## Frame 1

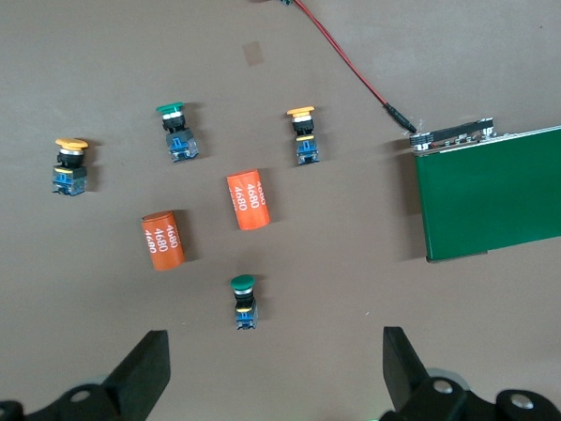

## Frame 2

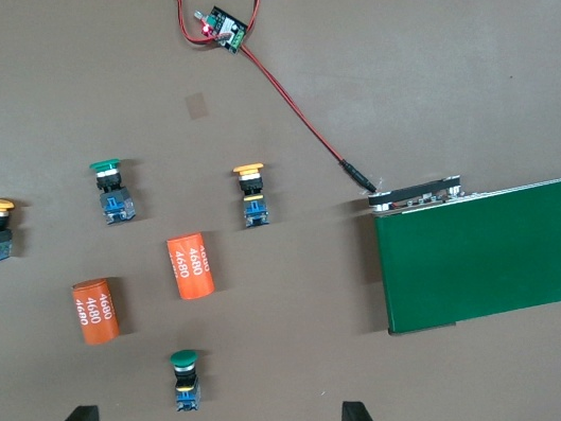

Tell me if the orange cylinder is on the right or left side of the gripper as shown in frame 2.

left

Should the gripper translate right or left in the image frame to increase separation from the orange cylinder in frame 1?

right

